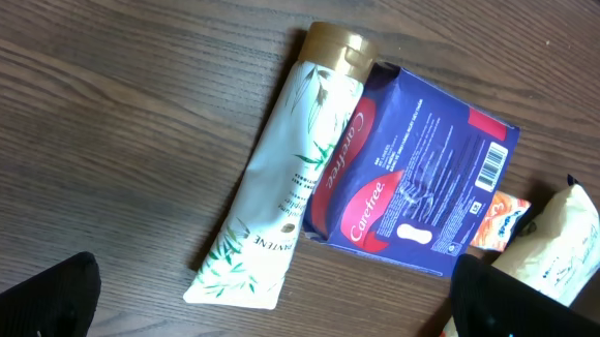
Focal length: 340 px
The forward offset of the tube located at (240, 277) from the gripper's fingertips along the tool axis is 10.1 centimetres.
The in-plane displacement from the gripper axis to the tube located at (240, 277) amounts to 2.0 centimetres left and 10.7 centimetres down.
